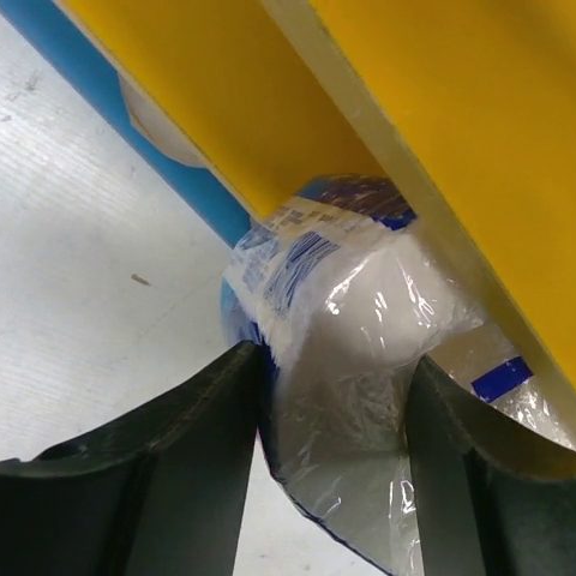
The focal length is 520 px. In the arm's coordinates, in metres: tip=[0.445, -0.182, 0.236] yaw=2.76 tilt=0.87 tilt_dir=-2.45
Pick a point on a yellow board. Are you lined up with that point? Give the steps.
Yellow board: pixel (461, 78)
Going straight down, the gripper lands at: (329, 353)
Error right in the image ≈ -0.002 m
Error up in the image ≈ 0.063 m
Image right, in the arm's axes = (cos(yaw), sin(yaw)) = (cos(2.76), sin(2.76)) = (-0.928, 0.372)
Image up, in the arm's axes = (-sin(yaw), cos(yaw)) = (-0.372, -0.928)
Move = error right * image right + error up * image up = -0.002 * (-0.928, 0.372) + 0.063 * (-0.372, -0.928) = (-0.022, -0.059) m
New position = tip + move = (0.445, -0.182) + (-0.022, -0.059) = (0.423, -0.241) m
Length of the move = sqrt((-0.022)^2 + (-0.059)^2) = 0.063 m
Lined up (within 0.02 m)? 0.063 >= 0.02, so no
